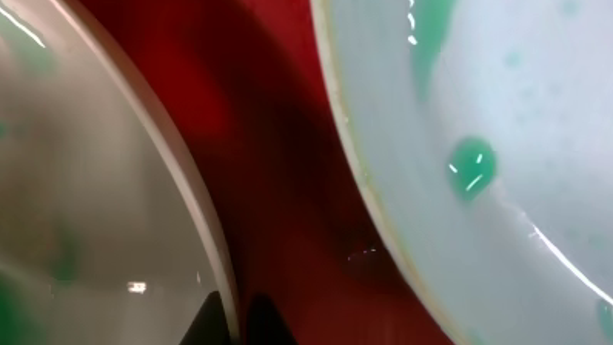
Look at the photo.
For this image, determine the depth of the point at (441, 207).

7.9 centimetres

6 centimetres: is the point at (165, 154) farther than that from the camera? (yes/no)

yes

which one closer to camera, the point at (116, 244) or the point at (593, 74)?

the point at (593, 74)

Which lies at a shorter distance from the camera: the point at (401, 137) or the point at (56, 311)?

the point at (401, 137)

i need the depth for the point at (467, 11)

6.8 centimetres

